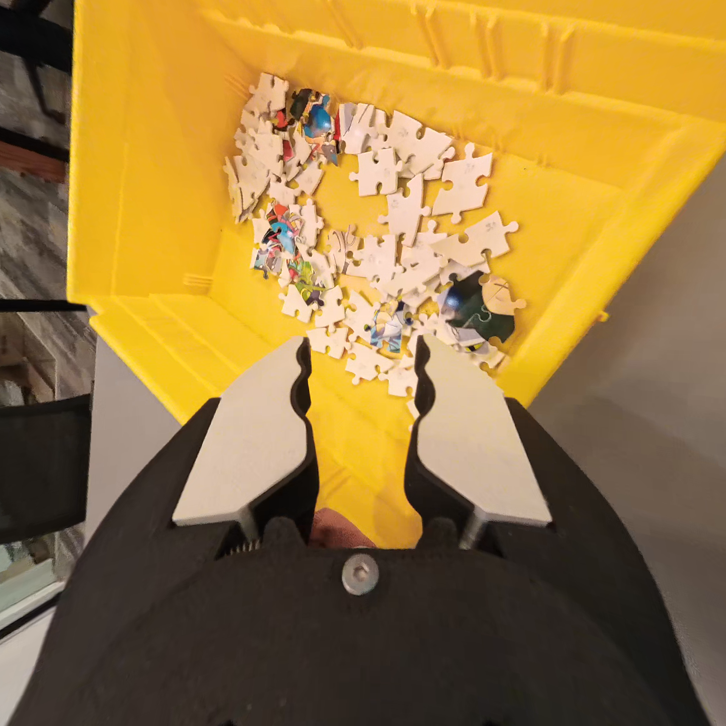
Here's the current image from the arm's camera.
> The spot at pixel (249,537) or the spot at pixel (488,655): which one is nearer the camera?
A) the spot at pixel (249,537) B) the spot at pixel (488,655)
B
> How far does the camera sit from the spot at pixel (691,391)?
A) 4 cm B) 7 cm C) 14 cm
C
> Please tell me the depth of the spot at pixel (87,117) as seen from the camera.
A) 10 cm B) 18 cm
B
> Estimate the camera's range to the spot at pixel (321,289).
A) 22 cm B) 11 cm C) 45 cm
A
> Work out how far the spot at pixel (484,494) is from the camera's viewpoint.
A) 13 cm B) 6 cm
B
